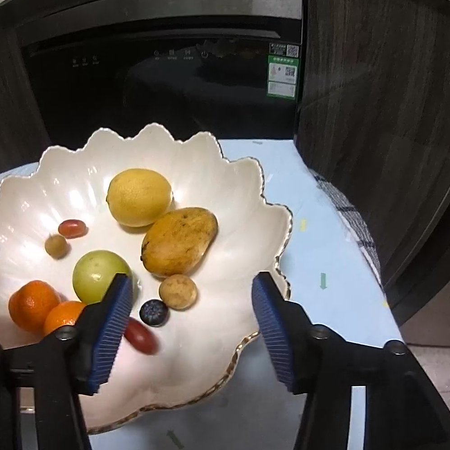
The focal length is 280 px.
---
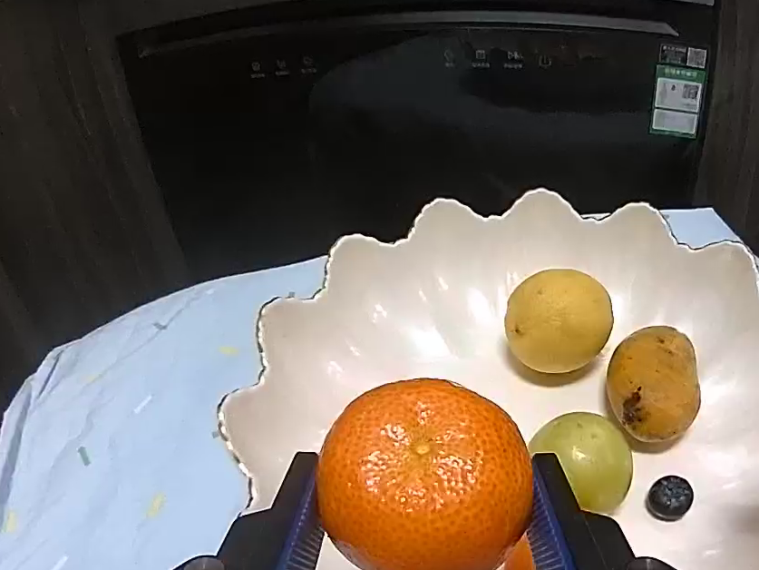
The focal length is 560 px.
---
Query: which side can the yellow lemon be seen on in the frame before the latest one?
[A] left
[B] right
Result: A
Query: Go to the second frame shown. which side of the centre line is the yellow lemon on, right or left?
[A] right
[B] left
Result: A
